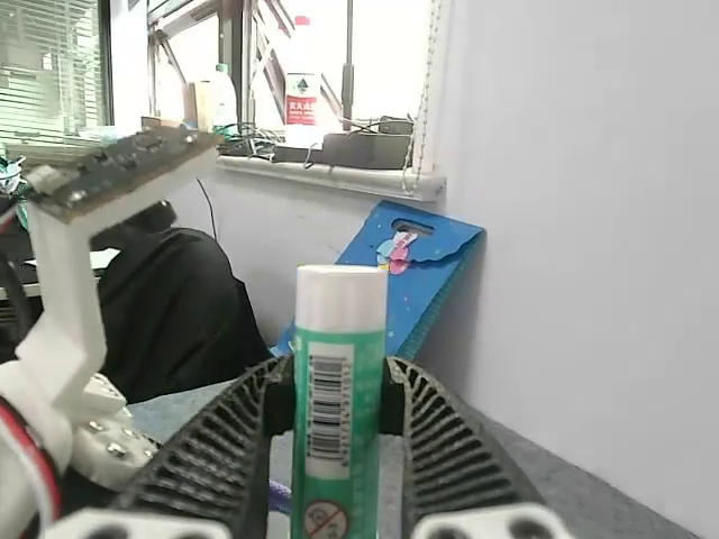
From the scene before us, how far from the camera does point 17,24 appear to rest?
2678 mm

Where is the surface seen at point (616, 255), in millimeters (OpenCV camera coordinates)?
(240, -9, 467)

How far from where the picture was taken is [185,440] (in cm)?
9.6

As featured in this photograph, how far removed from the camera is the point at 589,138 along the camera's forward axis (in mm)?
477

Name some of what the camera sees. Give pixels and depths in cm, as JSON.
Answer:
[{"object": "glue stick", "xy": [339, 325], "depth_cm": 11.4}]

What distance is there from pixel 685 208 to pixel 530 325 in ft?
0.61

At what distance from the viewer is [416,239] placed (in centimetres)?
62.0

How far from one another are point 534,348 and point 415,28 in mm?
546

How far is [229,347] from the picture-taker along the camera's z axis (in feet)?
2.77

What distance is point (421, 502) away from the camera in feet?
0.28

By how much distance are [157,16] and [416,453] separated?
9.222ft

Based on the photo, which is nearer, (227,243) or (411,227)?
(411,227)

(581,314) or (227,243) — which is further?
(227,243)

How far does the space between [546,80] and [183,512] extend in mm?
528

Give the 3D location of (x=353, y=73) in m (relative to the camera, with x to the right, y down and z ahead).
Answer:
(-0.001, -0.359, 0.954)

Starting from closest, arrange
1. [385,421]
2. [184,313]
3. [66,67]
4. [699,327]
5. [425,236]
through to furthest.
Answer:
[385,421] → [699,327] → [425,236] → [184,313] → [66,67]

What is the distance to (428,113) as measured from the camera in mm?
639

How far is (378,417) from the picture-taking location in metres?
0.12
